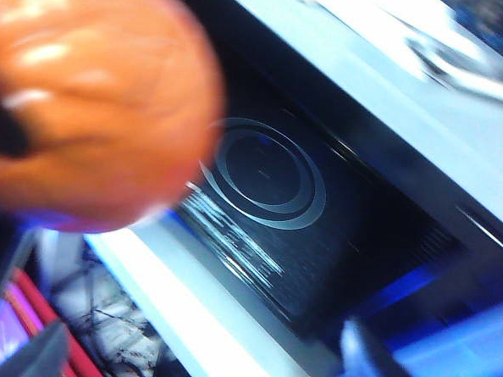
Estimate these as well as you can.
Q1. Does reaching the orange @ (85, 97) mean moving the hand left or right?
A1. left

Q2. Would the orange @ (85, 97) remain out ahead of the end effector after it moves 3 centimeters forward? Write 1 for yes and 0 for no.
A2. 0

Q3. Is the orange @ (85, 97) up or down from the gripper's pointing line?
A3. up

